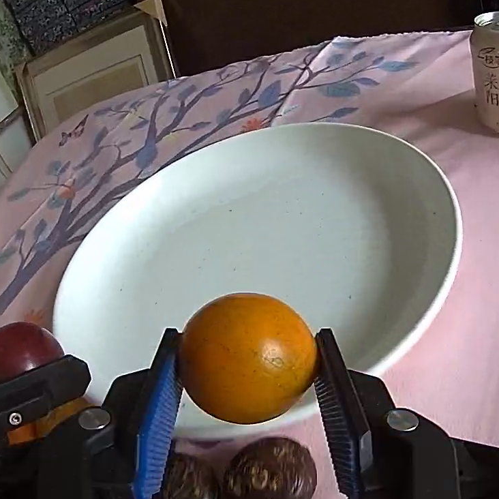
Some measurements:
How much is the width of the orange? Report lengths in centimetres. Roughly is fine. Just the number. 4
Along the viewing direction, how far away is the orange? Report lengths in centimetres. Roughly is fine. Just the number. 10
